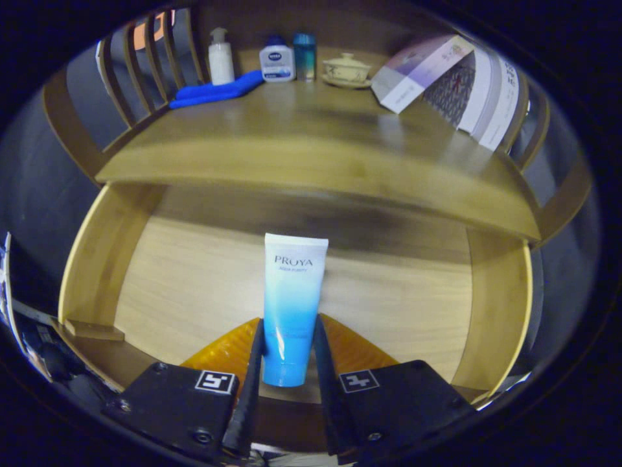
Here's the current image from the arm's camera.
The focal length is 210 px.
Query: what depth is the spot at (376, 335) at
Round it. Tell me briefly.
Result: Seen from the camera, the spot at (376, 335) lies at a depth of 7 inches.
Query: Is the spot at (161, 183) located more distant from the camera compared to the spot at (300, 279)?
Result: Yep
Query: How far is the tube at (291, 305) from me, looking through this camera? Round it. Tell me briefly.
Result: Seen from the camera, the tube at (291, 305) lies at a depth of 5 inches.
